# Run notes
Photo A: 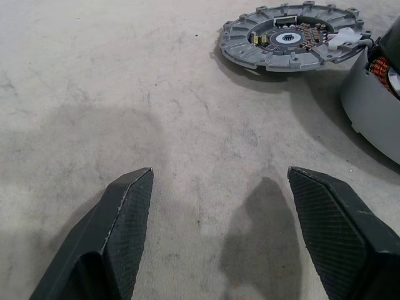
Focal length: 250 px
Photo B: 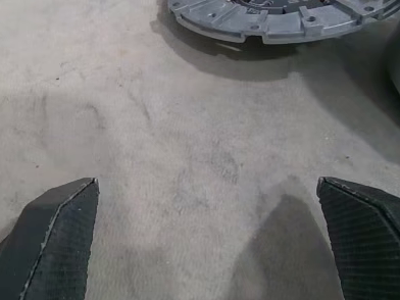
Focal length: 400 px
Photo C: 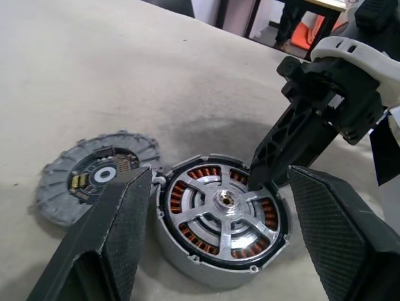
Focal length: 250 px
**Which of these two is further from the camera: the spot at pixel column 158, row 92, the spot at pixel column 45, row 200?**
The spot at pixel column 158, row 92

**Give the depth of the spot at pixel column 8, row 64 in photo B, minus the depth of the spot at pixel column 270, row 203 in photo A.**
3.6 centimeters

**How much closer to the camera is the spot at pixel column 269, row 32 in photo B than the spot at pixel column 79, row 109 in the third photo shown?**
10.1 centimeters

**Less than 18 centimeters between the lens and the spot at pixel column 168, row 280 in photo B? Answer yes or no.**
Yes

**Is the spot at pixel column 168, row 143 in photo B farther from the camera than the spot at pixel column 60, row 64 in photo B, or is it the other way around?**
The spot at pixel column 60, row 64 in photo B

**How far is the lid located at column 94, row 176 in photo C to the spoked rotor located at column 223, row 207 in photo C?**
8.4 centimeters

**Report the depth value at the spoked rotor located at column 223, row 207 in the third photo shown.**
14.1 centimeters

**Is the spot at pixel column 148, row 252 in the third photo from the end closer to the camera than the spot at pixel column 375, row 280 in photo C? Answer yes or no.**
No

